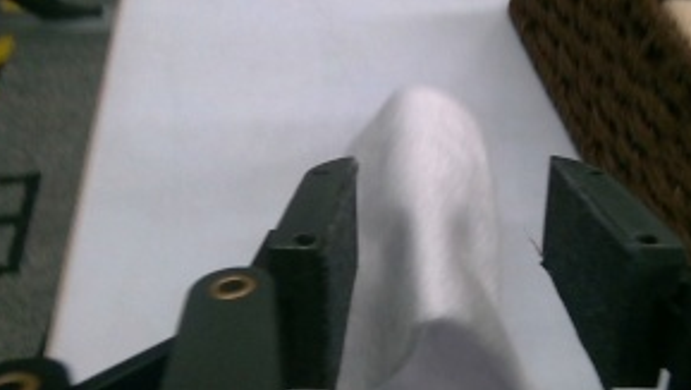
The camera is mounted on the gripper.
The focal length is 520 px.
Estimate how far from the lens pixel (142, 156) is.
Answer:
Around 220 mm.
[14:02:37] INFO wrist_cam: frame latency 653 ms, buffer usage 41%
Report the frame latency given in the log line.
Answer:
The frame latency is 653 ms.
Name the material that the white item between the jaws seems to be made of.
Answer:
Soft fabric
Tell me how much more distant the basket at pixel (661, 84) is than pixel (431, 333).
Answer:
Around 70 mm.
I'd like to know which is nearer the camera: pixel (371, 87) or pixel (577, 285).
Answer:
Pixel (577, 285).
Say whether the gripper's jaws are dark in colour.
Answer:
Yes, the jaws are dark.
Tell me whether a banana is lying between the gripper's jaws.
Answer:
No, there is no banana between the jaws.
